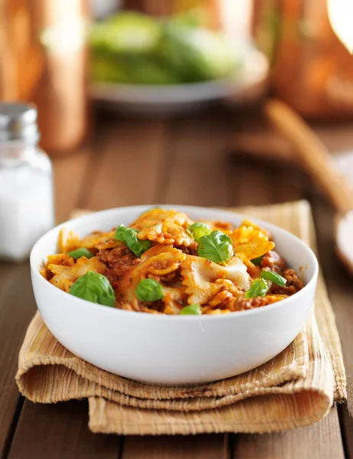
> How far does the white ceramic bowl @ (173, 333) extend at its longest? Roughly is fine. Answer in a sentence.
That's around 0.15 m.
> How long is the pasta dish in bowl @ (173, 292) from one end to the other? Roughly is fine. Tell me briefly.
0.17 m.
